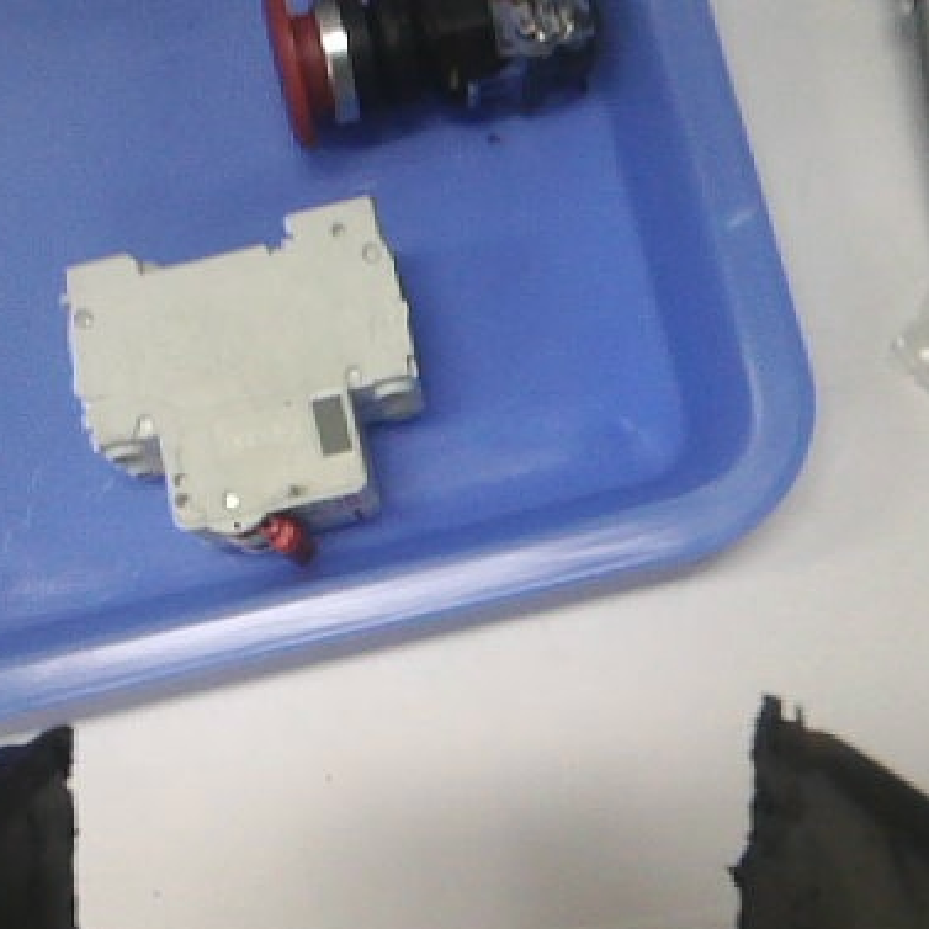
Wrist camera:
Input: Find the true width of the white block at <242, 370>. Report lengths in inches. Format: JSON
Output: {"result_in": 2.9}
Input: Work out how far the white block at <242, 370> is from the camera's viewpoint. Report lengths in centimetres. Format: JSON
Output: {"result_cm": 27.2}
